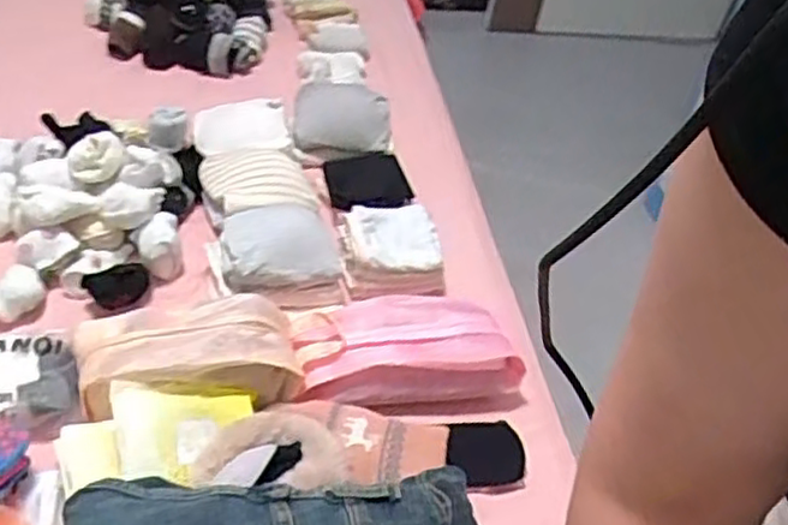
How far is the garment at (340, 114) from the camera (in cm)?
115.1
